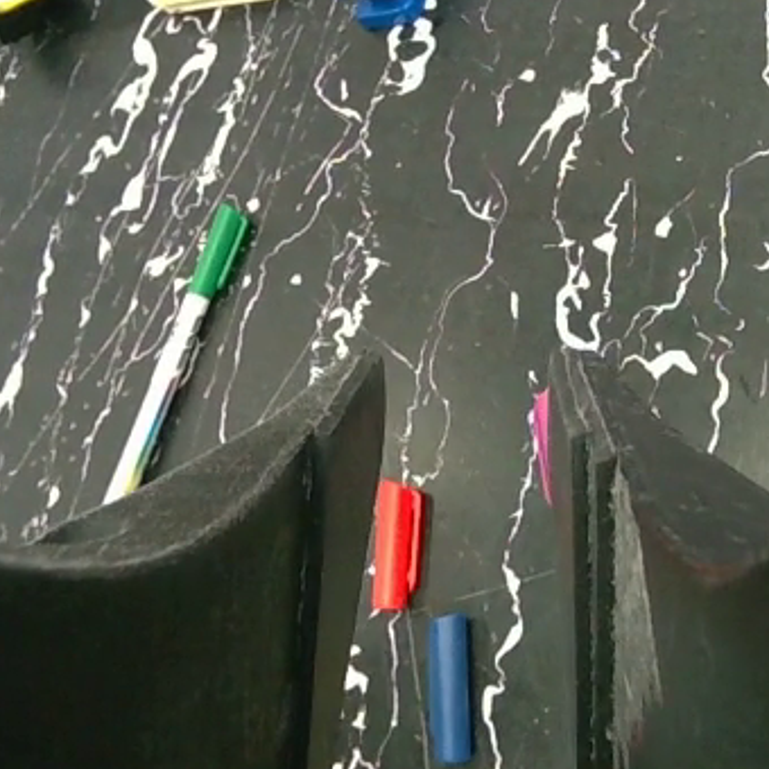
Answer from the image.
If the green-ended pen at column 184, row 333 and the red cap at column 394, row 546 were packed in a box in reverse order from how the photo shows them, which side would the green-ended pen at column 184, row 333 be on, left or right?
right
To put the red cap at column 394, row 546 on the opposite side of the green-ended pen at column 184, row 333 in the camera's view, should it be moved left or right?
left
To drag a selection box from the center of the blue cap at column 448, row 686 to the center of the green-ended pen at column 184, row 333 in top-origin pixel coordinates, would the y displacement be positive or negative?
negative
